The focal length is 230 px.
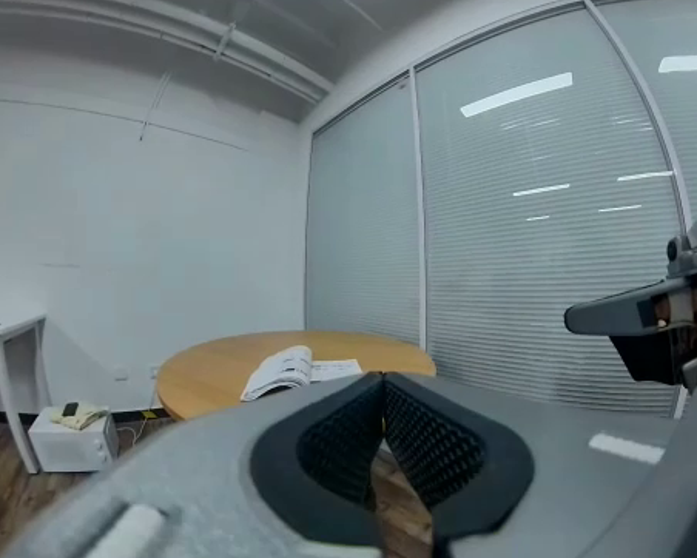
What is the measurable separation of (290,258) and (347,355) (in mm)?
1333

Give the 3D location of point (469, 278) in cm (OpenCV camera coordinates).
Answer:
(52.9, 0.2, 93.5)

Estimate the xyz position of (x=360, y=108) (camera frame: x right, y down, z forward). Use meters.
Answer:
(0.057, -1.294, 1.510)

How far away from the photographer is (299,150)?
210.1cm

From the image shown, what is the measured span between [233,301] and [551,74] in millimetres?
2372

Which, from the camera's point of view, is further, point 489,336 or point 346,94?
point 346,94

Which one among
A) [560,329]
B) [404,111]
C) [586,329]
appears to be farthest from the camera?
[404,111]

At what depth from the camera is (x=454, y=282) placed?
39.01 inches

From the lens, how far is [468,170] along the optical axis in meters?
0.927

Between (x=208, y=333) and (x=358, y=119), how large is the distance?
6.327ft

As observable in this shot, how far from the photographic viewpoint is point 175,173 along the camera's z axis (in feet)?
4.892

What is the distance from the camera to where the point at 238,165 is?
5.906ft

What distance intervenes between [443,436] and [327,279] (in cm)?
164.4

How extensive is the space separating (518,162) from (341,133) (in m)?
1.376

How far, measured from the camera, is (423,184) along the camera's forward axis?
1.106 metres

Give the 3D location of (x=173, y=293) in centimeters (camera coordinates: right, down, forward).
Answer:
(-123.8, 11.8, 148.2)

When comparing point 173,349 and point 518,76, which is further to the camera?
point 173,349

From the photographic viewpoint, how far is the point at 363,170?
57.44 inches

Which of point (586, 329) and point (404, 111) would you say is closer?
point (586, 329)

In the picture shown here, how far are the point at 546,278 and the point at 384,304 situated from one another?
82.9cm

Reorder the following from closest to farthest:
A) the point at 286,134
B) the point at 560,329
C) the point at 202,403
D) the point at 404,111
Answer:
the point at 202,403, the point at 560,329, the point at 404,111, the point at 286,134

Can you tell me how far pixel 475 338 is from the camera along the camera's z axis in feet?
2.981

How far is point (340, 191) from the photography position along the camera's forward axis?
64.14 inches
